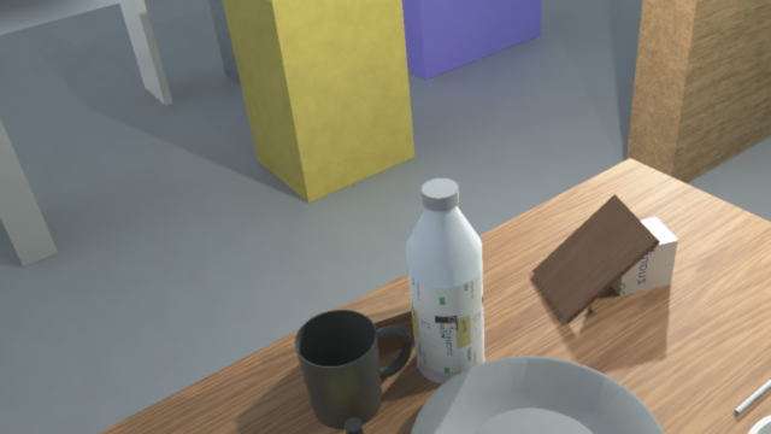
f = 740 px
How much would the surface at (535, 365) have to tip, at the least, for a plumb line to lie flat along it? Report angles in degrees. 63°
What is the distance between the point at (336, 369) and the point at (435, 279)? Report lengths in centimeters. 10.9 centimetres
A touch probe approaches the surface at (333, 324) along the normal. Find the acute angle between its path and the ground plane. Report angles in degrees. 2°
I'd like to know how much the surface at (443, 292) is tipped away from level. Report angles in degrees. 90°
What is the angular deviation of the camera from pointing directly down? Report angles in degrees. 56°
